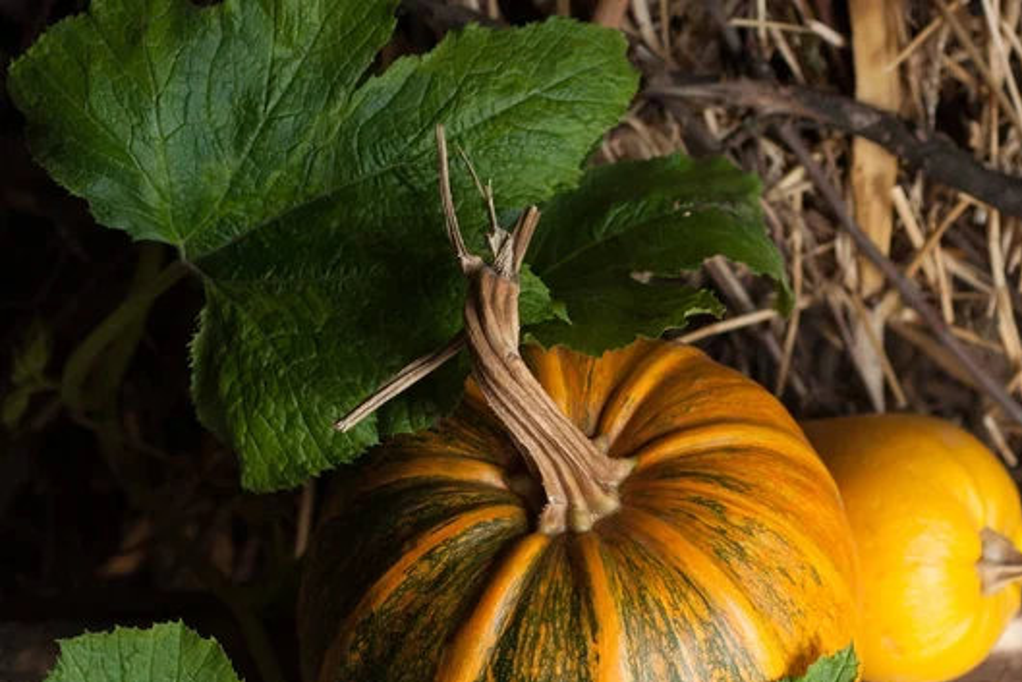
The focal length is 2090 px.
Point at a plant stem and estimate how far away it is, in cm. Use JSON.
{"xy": [518, 389], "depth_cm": 84.0}
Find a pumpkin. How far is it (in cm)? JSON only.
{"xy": [570, 561], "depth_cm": 88.2}
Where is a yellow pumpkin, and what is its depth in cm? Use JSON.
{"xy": [922, 541], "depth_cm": 102.6}
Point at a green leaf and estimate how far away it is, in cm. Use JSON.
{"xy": [646, 242], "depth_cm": 97.7}
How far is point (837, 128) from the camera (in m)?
1.100
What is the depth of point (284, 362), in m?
0.911
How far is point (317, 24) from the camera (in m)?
0.917
